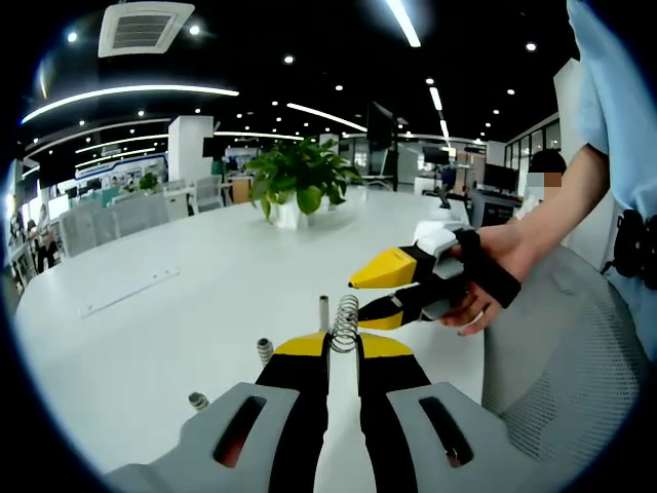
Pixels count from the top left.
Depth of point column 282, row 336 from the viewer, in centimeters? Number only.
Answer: 25.7
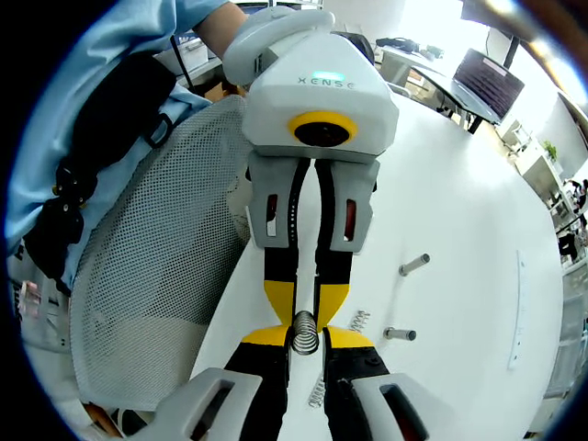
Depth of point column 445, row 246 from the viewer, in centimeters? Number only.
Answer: 26.0
